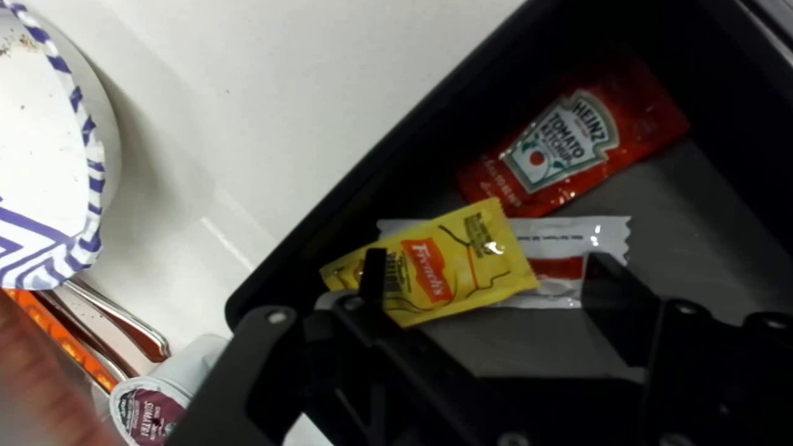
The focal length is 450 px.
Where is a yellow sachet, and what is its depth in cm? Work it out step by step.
Pixel: (458, 268)
Opposite edges: (410, 228), (443, 316)
Span in pixels = sqrt((443 - 410)^2 + (316 - 228)^2) = 94 px
Physical span: about 3.3 cm
Depth = focal length * physical span / span in pixels = 450 * 3.3 / 94 = 15.8 cm
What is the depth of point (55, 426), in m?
0.273
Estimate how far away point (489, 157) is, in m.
0.158
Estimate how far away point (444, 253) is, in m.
0.159
